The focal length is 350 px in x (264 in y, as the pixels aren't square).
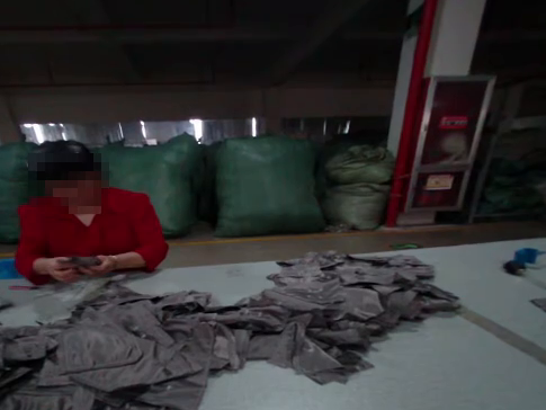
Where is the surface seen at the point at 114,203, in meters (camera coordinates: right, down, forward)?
(-0.540, -0.014, 1.144)

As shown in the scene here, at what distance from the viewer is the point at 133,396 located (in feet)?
1.427

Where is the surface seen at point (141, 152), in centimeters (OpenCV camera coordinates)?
(-155.5, -81.4, 417.5)

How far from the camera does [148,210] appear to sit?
1.194 meters

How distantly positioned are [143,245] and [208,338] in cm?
66.4

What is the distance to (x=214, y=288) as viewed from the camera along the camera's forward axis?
0.970 meters

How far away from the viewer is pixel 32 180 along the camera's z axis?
1021 mm

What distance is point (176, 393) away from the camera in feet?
1.511

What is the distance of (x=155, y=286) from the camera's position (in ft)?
3.154

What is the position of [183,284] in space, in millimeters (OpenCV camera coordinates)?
(-275, 317, 1006)

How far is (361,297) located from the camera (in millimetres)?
768

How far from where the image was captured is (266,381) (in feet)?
1.707

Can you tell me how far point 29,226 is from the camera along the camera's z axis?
40.44 inches
